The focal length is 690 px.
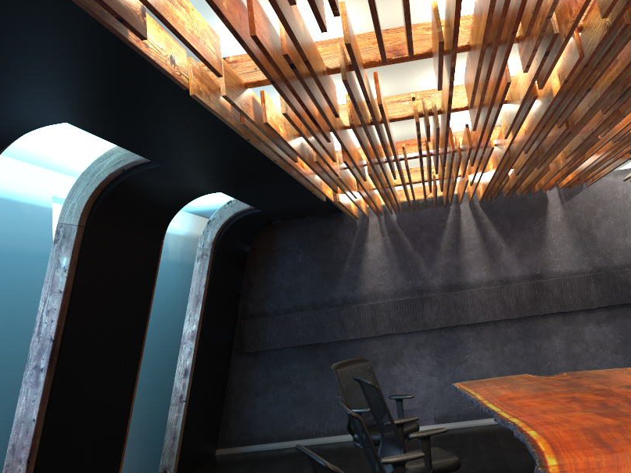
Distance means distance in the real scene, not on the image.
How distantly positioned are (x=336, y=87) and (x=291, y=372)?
5.42 meters

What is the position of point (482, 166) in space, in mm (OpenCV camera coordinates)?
(1686, -695, 6851)

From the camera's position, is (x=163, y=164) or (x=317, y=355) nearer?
(x=163, y=164)

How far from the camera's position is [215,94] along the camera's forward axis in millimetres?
3773

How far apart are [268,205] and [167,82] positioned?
477cm

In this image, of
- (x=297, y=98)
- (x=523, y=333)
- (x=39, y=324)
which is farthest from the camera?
(x=523, y=333)

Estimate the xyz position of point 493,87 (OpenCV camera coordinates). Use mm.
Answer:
(1063, -877, 3979)

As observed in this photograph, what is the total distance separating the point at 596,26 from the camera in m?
3.34

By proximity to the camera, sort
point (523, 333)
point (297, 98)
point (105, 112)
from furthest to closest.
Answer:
point (523, 333) > point (105, 112) > point (297, 98)

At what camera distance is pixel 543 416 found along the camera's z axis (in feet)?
17.4

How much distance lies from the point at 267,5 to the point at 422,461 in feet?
11.8

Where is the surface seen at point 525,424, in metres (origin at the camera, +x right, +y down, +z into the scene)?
(1.50, 1.31, 5.12)

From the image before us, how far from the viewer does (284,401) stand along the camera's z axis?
1005 cm

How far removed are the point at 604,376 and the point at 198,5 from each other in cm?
522

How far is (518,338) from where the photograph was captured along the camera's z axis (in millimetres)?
9582

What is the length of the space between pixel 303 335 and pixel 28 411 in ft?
16.6

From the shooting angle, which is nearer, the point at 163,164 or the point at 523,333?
the point at 163,164

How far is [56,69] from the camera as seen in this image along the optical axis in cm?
316

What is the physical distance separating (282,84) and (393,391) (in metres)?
7.02

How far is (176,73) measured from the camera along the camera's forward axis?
3.15m

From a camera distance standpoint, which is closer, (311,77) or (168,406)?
(311,77)

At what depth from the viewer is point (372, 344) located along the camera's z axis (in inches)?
390

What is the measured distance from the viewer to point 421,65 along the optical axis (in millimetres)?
5345
